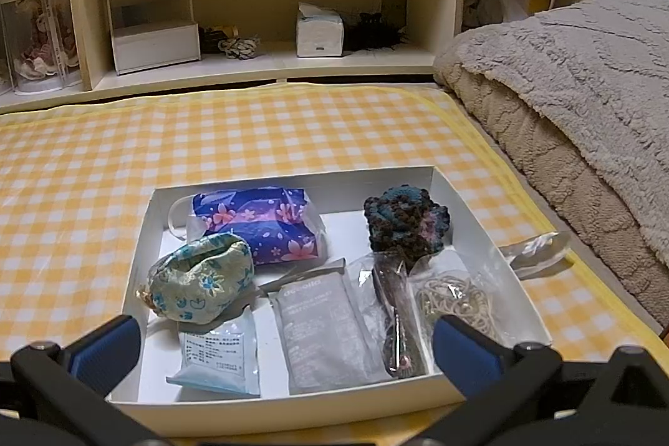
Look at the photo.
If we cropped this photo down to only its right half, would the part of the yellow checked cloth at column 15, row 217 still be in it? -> no
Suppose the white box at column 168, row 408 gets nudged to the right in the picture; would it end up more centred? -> yes
